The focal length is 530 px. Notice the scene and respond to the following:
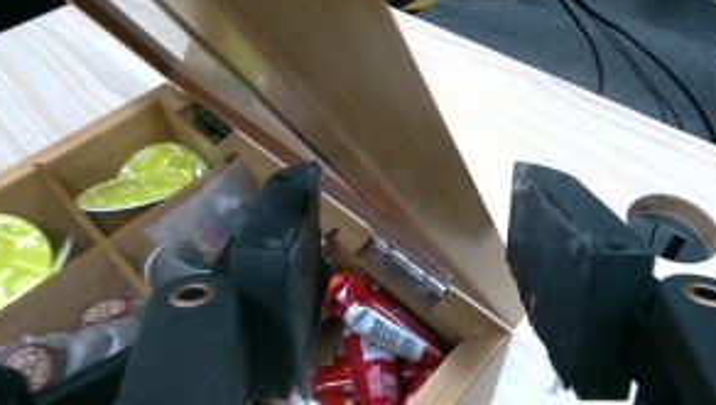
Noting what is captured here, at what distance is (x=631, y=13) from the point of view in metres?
1.550

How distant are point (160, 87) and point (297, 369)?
25.9 centimetres

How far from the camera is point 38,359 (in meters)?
0.203

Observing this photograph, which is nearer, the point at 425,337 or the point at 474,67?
the point at 425,337

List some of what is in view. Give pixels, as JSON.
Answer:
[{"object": "lid", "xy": [270, 23]}]

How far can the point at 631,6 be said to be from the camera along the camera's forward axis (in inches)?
62.05

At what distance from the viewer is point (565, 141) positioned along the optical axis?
1.162 ft

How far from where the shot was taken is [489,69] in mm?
409

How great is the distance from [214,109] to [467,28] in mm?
1421

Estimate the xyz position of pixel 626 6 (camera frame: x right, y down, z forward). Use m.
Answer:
(0.826, -0.603, 1.578)

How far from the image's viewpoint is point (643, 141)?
13.78 inches

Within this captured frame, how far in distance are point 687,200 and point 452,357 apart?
21.9 centimetres

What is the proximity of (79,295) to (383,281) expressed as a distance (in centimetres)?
12.8

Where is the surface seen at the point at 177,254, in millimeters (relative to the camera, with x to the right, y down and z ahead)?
(-76, 22, 229)

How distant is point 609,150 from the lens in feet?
1.136

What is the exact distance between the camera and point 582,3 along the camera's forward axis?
1590 mm

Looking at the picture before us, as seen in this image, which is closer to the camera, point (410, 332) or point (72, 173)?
point (410, 332)

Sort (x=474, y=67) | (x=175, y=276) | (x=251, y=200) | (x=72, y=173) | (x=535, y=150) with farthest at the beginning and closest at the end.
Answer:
(x=474, y=67) > (x=535, y=150) > (x=72, y=173) > (x=251, y=200) > (x=175, y=276)
